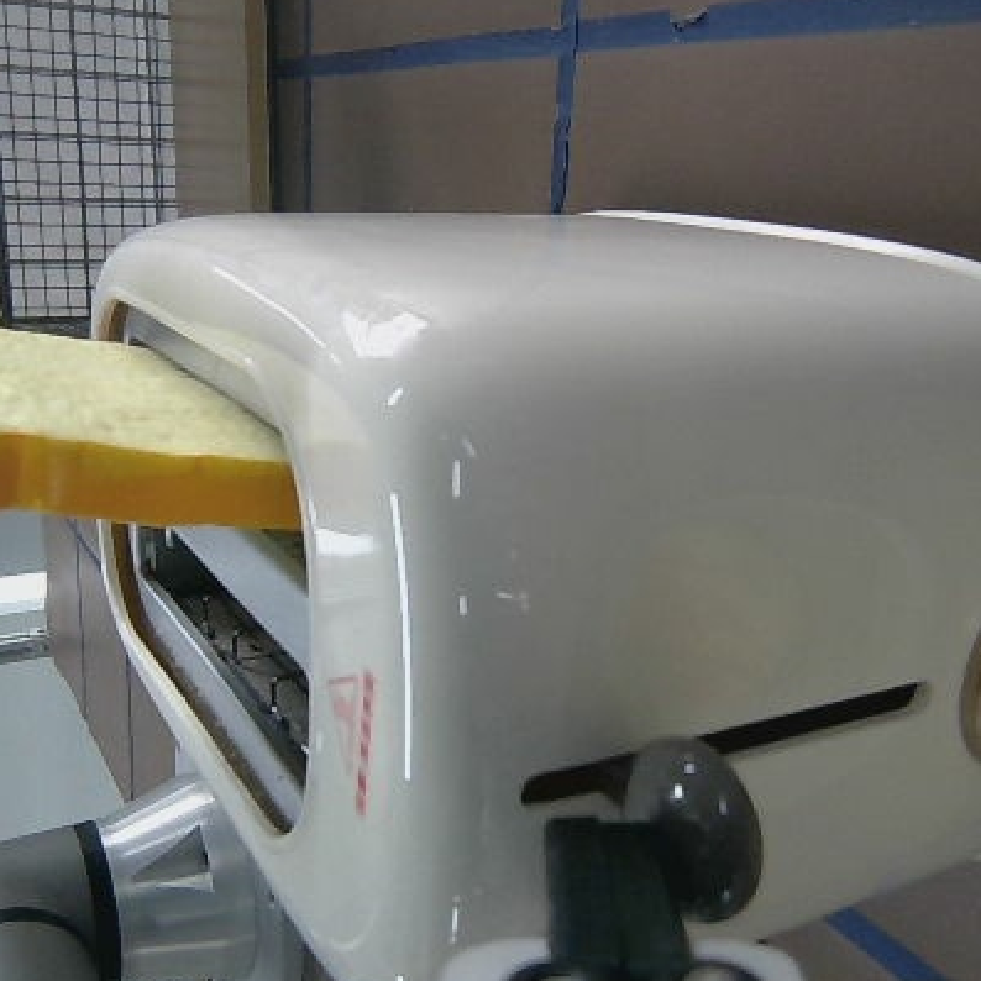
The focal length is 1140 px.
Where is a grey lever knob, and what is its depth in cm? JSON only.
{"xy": [690, 811], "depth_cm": 15.2}
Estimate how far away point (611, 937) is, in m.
0.125
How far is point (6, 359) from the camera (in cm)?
22.4
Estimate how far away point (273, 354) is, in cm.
18.8
